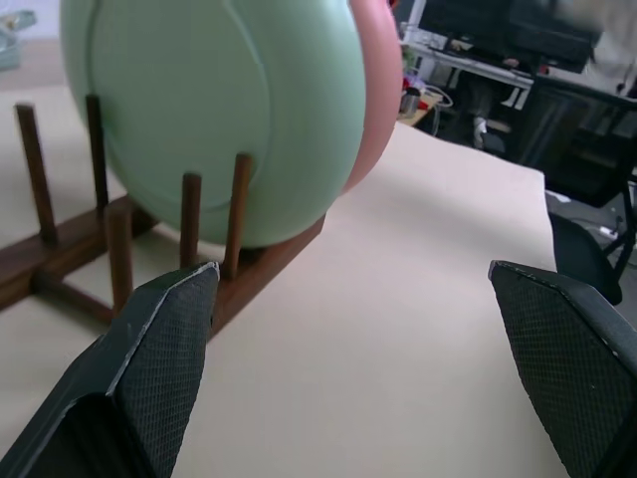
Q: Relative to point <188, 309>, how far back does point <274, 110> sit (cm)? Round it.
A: Around 8 cm, I think.
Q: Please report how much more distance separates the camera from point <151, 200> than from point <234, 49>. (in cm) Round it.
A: Approximately 6 cm.
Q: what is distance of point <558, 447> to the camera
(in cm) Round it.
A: Close to 7 cm.
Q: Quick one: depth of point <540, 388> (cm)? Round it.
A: Point <540, 388> sits about 8 cm away.
